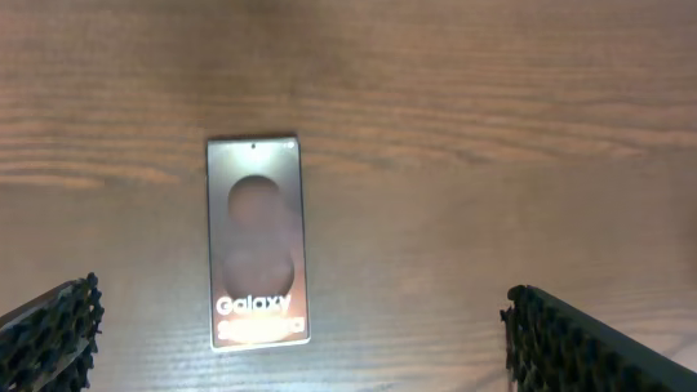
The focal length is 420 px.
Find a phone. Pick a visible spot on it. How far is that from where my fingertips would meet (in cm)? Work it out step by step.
Where the fingertips would meet: pixel (310, 309), depth ≈ 9.5 cm
Phone: pixel (254, 178), depth ≈ 33.9 cm
Forward = object depth - fingertip depth = 33.9 - 9.5 = 24.4 cm
Right of the fingertips ≈ -4.7 cm
Down from the fingertips ≈ -1.9 cm
Straight-line distance = √(forward² + right² + down²) = √(24.4² + (-4.7)² + (-1.9)²) = 24.9 cm
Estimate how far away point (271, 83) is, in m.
0.356
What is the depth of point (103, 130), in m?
0.329
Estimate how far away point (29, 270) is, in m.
0.310
